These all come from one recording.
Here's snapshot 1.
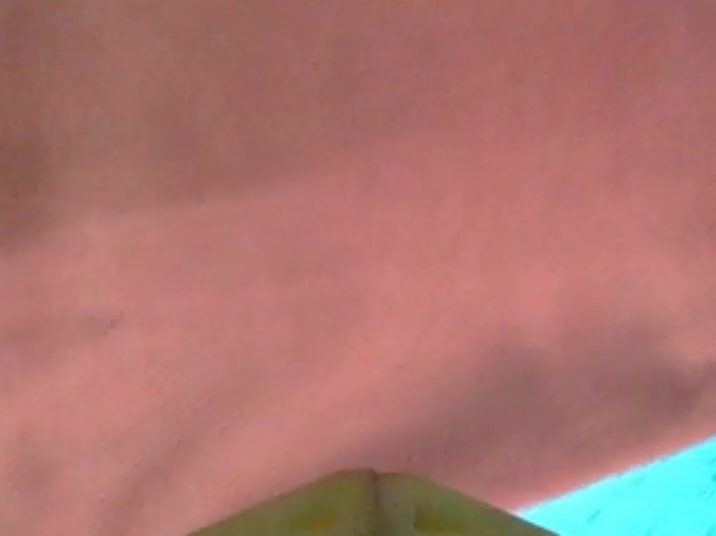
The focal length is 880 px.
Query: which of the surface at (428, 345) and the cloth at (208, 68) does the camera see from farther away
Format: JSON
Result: {"answer": "surface at (428, 345)"}
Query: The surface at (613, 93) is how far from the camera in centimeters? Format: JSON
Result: {"answer_cm": 17.0}
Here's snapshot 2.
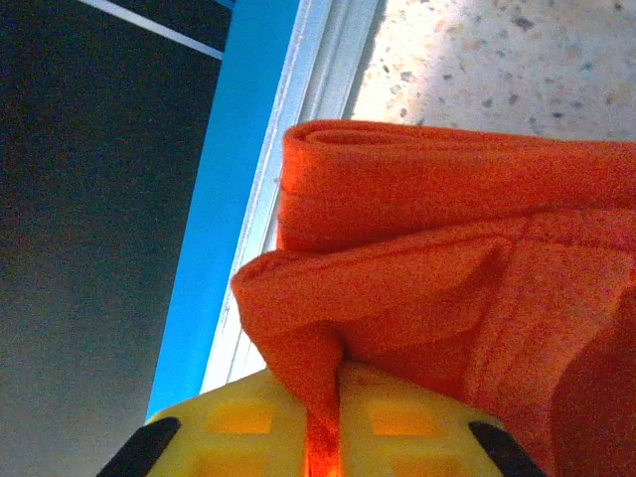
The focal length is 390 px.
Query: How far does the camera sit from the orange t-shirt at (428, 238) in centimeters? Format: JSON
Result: {"answer_cm": 7.0}
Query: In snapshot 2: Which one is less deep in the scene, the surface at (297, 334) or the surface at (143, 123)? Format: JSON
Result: {"answer": "surface at (297, 334)"}
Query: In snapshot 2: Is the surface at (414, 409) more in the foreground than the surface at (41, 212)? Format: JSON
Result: {"answer": true}
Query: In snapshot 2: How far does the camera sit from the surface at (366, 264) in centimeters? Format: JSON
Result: {"answer_cm": 6.8}
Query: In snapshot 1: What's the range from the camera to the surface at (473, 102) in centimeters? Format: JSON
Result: {"answer_cm": 15.9}
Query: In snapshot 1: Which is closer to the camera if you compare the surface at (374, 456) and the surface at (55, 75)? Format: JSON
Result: {"answer": "surface at (55, 75)"}
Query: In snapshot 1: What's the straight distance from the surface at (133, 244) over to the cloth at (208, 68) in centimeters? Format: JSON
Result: {"answer_cm": 3.1}
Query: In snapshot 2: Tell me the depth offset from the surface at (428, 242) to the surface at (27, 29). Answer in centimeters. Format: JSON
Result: {"answer_cm": 4.7}
